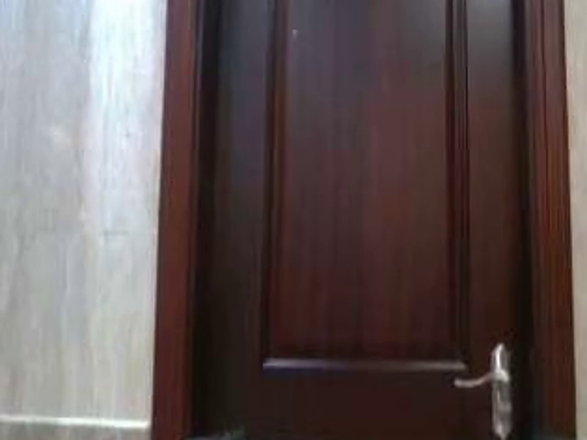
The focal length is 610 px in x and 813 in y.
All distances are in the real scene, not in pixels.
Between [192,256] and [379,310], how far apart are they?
40.2 centimetres

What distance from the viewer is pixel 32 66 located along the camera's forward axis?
4.557 ft

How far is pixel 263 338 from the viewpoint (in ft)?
4.360

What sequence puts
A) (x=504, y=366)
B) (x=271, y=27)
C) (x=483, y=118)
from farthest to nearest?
(x=271, y=27) > (x=483, y=118) > (x=504, y=366)

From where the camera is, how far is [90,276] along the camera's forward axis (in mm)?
1306

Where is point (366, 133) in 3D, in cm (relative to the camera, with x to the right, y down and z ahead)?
(16.8, -14.6, 136.1)

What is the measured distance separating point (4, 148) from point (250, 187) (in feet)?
1.711

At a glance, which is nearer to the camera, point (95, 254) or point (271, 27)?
point (95, 254)

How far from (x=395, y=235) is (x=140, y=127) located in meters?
0.575

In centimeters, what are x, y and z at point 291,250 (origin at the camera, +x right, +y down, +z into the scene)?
(0.0, 5.2, 134.7)

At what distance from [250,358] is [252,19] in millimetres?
584

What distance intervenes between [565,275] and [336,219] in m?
0.490

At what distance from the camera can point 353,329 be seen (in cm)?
130.5

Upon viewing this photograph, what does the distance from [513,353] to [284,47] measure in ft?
2.381

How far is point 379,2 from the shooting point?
139.9 centimetres

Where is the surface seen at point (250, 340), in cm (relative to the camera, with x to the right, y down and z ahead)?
(-8.9, 19.7, 133.0)

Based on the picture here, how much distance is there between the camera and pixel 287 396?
4.277 ft

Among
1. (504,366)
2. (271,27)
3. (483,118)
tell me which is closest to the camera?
(504,366)

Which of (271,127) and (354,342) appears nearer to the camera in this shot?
(354,342)

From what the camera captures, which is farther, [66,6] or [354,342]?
[66,6]

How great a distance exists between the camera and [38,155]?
1.357 meters

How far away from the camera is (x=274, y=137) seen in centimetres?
138.8

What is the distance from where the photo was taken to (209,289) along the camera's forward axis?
1.347m
